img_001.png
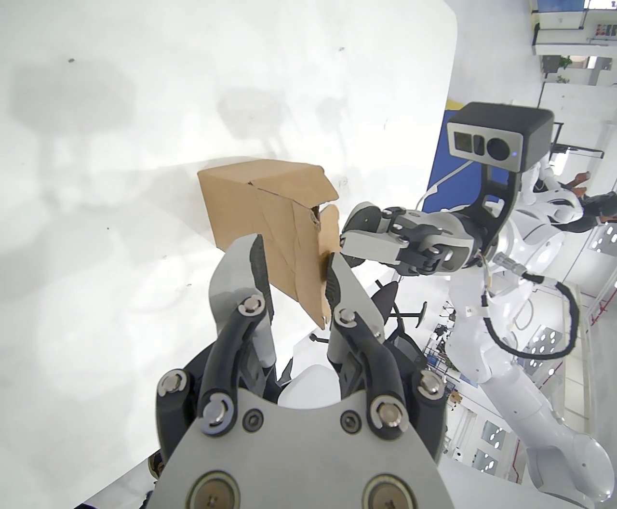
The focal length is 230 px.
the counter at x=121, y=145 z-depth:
161 mm.
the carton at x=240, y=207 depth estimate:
178 mm.
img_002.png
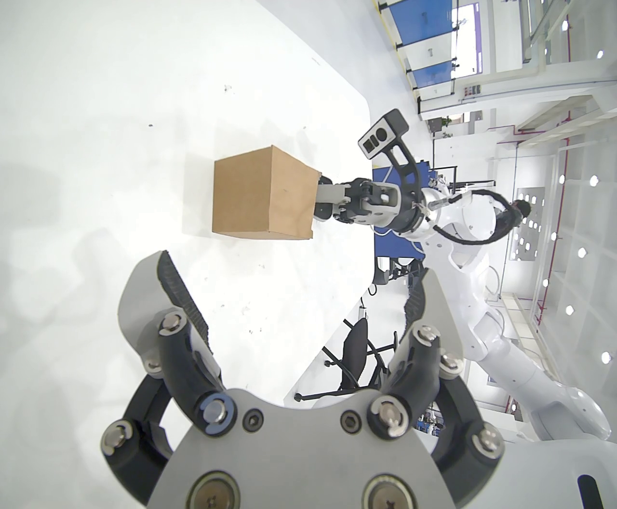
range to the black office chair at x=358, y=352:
1615 mm.
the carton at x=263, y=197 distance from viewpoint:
217 mm.
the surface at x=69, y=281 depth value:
152 mm.
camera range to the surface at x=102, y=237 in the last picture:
168 mm.
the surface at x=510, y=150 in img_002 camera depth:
5547 mm.
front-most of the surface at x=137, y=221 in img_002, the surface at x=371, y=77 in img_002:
The surface at x=137, y=221 in img_002.
